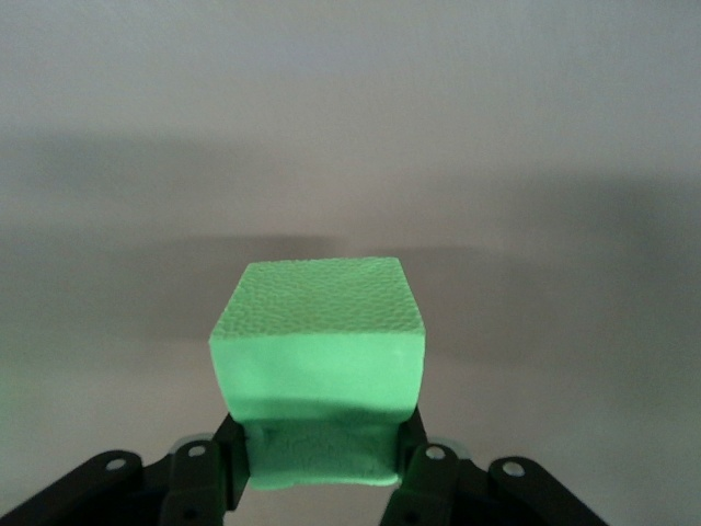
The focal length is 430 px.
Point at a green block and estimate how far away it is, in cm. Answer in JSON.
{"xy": [318, 340], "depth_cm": 11.8}
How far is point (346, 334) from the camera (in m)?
0.119
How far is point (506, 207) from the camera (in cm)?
23.3
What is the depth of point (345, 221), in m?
0.237
